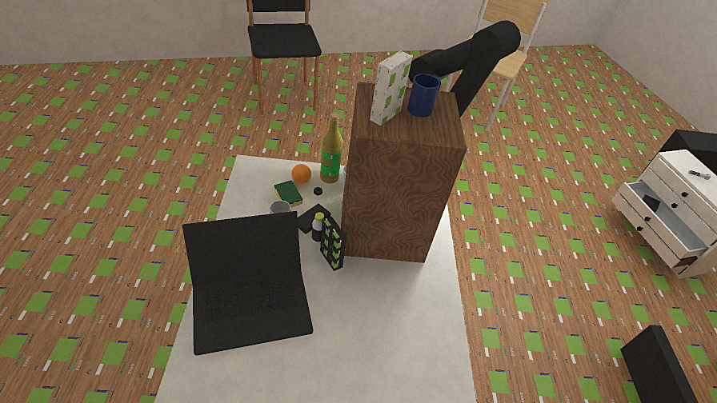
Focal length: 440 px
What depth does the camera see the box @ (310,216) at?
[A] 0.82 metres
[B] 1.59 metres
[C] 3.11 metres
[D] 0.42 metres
[B]
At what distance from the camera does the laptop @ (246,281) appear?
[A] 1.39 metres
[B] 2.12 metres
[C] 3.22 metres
[A]
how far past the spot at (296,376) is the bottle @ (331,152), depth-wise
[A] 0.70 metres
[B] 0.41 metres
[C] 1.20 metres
[B]
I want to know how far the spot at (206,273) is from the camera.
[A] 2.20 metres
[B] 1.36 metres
[B]
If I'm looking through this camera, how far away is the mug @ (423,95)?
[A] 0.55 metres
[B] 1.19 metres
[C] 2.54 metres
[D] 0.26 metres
[B]
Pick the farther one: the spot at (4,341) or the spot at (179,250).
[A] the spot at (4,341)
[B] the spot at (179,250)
[B]
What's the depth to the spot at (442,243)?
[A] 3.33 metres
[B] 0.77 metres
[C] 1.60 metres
[C]
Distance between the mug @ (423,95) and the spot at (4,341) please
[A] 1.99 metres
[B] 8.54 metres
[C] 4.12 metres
[A]
